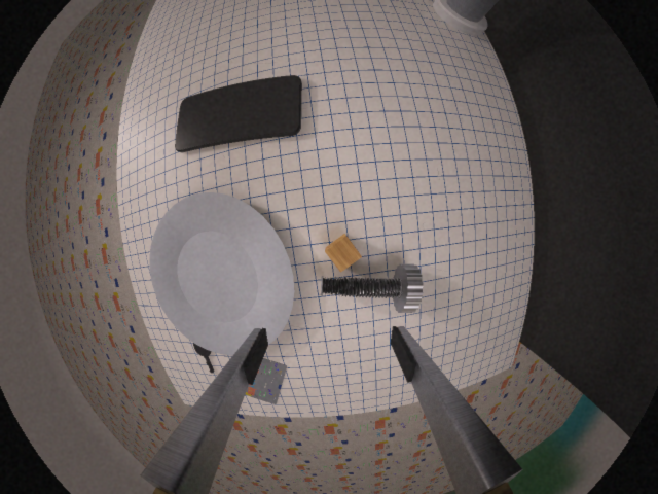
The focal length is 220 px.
Compute the norm of the vector from the bolt seen at <381, 287> to the block seen at <342, 252>. I need it in m. 0.048
Check which of the block seen at <342, 252> and pixel <280, 456> is farther from the camera. pixel <280, 456>
how far away is the plate seen at <220, 272> from the camera in this shot
I need it in m. 0.225
Can you tell me which is farther away, the card seen at <267, 382> or the phone seen at <241, 113>? card
